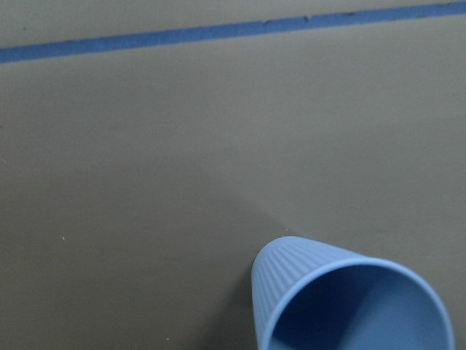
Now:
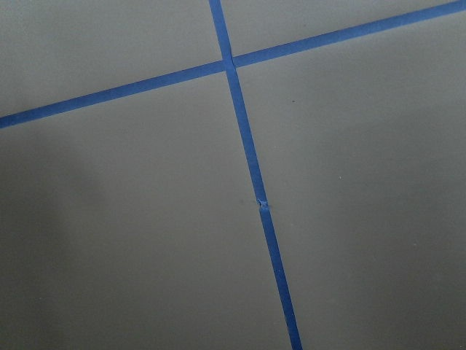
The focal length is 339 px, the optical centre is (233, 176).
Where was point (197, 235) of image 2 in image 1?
out of view
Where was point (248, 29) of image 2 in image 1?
out of view
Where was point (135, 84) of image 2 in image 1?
out of view
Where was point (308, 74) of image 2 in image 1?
[28, 92]
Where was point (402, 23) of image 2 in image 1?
[160, 42]
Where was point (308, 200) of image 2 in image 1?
[17, 266]
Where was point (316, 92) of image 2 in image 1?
[38, 117]
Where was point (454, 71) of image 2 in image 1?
[227, 110]
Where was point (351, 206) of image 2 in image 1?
[78, 280]
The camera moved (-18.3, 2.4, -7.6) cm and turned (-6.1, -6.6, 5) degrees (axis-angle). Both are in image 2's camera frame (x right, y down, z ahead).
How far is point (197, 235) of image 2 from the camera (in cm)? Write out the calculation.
In image 1: out of view, so can't triangulate
Depth by eye ≈ 32.7 cm
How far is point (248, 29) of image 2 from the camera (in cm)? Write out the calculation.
In image 1: out of view, so can't triangulate
Depth by eye ≈ 30.5 cm
